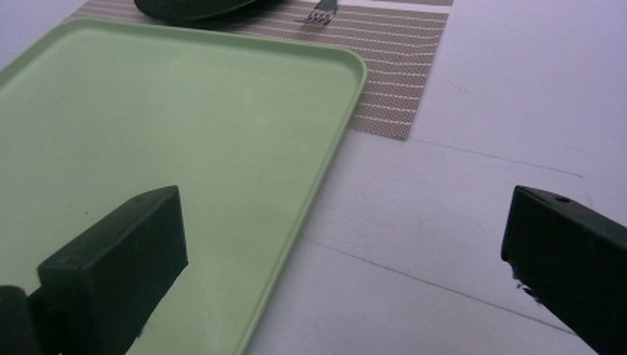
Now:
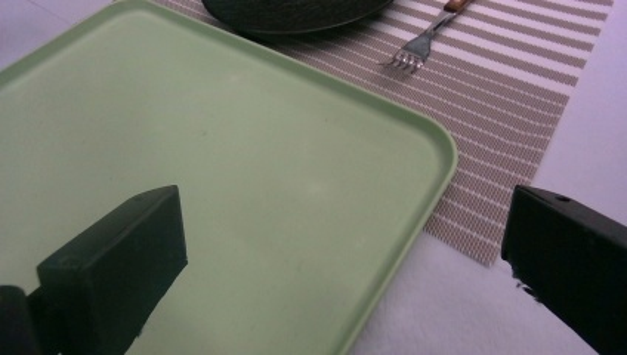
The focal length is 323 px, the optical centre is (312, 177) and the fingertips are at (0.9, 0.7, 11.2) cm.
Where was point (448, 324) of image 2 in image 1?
[382, 185]
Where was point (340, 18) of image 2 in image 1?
out of view
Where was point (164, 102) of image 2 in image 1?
[122, 94]
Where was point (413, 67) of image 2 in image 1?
[326, 20]
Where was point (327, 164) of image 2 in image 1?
[268, 103]
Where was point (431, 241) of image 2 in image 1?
[358, 135]
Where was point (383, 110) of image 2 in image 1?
[306, 54]
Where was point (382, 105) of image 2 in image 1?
[304, 51]
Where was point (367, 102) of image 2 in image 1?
[292, 52]
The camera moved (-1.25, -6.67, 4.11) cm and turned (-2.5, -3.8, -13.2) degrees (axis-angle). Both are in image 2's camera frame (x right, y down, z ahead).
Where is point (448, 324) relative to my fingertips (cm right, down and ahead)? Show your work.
In image 1: (382, 185)
Lens distortion: small
Without the rotation = (382, 185) rotated by (2.5, 3.8, 13.2) degrees = (402, 190)
Shift in y = 190 − 324 = -134 px
Pixels from centre = 190 − 177 = 13 px
Depth = (focal length × move down − pixels from centre × move ahead) ÷ shift = (323 × (-6.67) − 13 × 4.11) ÷ (-134) = (-2154.41 − 53.43) ÷ (-134) = -2207.84 ÷ (-134) = 16.5 cm
Right of the camera ≈ 7.0 cm
Down from the camera ≈ 7.6 cm
Offset = (right, down, depth) − fingertips = (7.0, 7.6, 16.5) − (0.9, 0.7, 11.2) = (6.1, 6.9, 5.3) cm
Between the fingers? no
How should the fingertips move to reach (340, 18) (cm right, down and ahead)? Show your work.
In image 1: out of view, so can't triangulate
Depth ≈ 27.7 cm
Right of the camera = (x − centre x) × depth ÷ focal length = (340 − 312) × 27.7 ÷ 323 = 2.4 cm
Down from the camera = (y − centre y) × depth ÷ focal length = (18 − 177) × 27.7 ÷ 323 = -13.6 cm
Offset = (right, down, depth) − fingertips = (2.4, -13.6, 27.7) − (0.9, 0.7, 11.2) = (1.5, -14.3, 16.5) cm
Between the fingers? no
